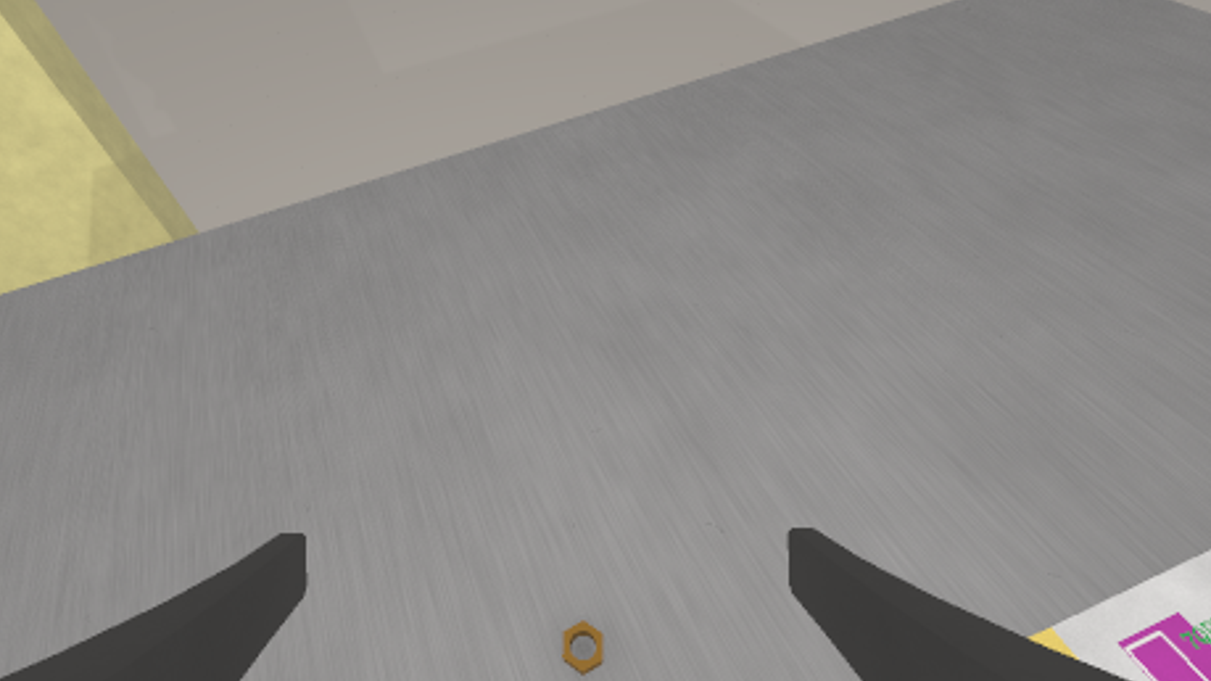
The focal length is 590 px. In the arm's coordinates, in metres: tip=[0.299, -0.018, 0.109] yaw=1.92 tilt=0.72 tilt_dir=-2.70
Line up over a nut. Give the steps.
Nut: pixel (584, 632)
Spot straight below the gripper: (568, 647)
Error right in the image ≈ 0.006 m
Error up in the image ≈ 0.004 m
Image right, in the arm's axes = (cos(yaw), sin(yaw)) = (cos(1.92), sin(1.92)) = (-0.342, 0.940)
Image up, in the arm's axes = (-sin(yaw), cos(yaw)) = (-0.940, -0.342)
Move = error right × image right + error up × image up = 0.006 × (-0.342, 0.940) + 0.004 × (-0.940, -0.342) = (-0.006, 0.004) m
New position = tip + move = (0.299, -0.018) + (-0.006, 0.004) = (0.293, -0.014) m
Distance to move = √((-0.006)² + 0.004²) = 0.007 m
Lined up before moving (within 0.02 m)? 0.007 < 0.02, so yes
